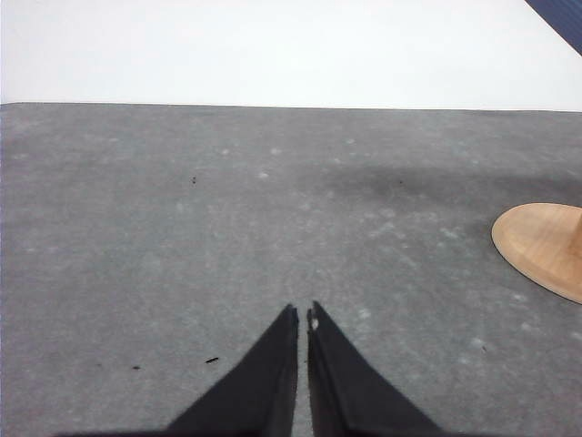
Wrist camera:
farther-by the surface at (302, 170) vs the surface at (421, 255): 136 millimeters.
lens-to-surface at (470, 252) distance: 369 millimeters.
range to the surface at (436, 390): 246 millimeters.
